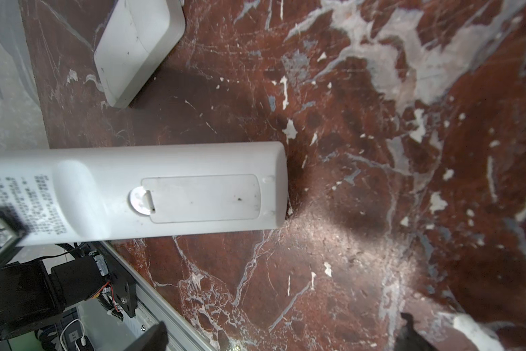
If something struck the remote on its right as seen in the photo, would the remote move toward the edge or the middle of the frame?
A: the edge
B: the middle

A

Which half of the photo would a careless crop have to discard to lose the remote, left or right?
A: right
B: left

B

